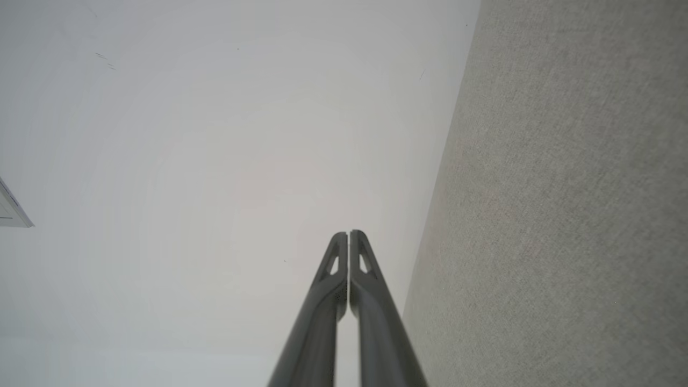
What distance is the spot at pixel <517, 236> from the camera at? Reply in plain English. The depth of the spot at pixel <517, 236> is 20.3 centimeters.
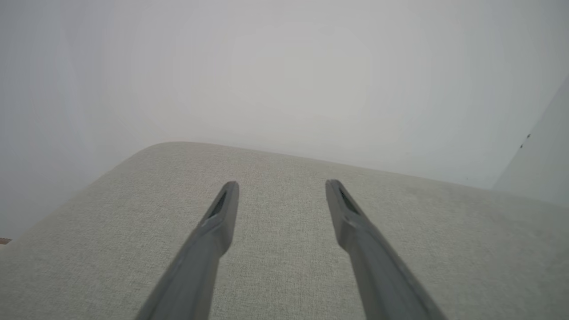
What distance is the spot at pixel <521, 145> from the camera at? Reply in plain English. The depth of the spot at pixel <521, 145> is 64.4 centimeters.
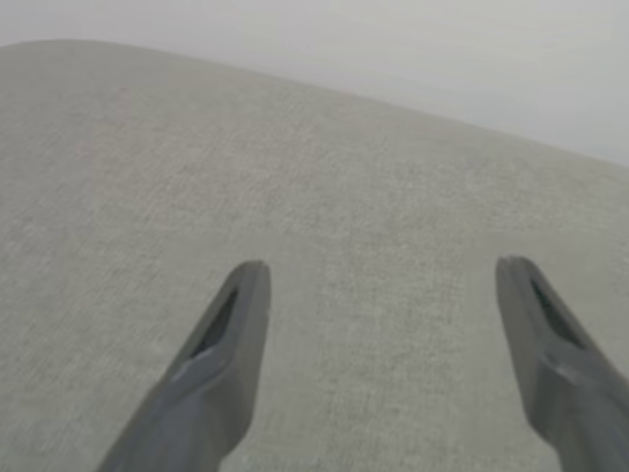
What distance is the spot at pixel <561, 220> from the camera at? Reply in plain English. The depth of the spot at pixel <561, 220> is 33.0 centimeters.
